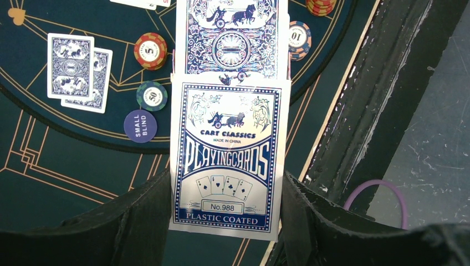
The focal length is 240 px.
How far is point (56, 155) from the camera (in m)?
0.34
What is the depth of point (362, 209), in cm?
36.2
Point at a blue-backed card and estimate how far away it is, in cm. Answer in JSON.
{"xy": [71, 48], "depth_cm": 32.4}
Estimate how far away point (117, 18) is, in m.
0.32
